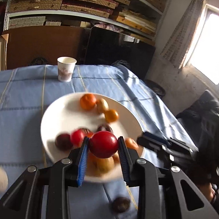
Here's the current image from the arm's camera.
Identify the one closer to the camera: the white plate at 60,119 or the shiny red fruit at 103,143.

The shiny red fruit

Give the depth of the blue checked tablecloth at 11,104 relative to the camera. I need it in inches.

Approximately 9.8 inches

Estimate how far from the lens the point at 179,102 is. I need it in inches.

Approximately 52.1 inches

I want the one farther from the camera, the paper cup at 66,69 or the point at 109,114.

The paper cup at 66,69

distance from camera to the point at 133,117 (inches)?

Approximately 13.2 inches

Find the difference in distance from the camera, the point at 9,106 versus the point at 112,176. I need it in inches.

Approximately 2.3 inches

